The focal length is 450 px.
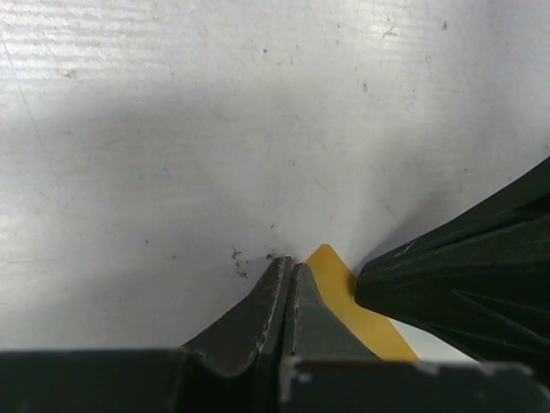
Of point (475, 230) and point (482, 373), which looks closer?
point (482, 373)

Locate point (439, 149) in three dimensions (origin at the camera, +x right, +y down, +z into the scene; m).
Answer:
(0.063, -0.022, 0.167)

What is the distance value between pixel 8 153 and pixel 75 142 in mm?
16

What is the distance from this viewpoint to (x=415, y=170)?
0.17 meters

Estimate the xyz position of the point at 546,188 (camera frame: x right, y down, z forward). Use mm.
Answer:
(73, -5, 115)

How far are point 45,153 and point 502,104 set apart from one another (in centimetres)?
16.4

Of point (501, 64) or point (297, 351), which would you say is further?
point (501, 64)

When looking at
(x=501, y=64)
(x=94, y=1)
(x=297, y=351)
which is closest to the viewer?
(x=297, y=351)

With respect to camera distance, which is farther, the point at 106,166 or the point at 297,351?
the point at 106,166

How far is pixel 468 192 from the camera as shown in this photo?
0.18m

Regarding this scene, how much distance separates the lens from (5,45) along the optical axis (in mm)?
112

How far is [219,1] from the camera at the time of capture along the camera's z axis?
12.7cm

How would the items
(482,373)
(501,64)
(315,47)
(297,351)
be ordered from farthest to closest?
(501,64)
(315,47)
(297,351)
(482,373)

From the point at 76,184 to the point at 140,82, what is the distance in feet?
0.11

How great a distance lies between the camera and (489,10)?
0.16m

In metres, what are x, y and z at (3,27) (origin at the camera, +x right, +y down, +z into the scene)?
(-0.064, -0.042, 0.111)

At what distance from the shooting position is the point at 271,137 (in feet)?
0.46

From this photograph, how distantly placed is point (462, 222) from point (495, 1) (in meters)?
0.09

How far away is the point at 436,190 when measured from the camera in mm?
171

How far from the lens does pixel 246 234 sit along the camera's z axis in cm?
14.5

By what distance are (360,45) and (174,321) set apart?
0.11 m

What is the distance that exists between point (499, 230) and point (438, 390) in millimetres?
103

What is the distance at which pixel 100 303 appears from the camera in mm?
132
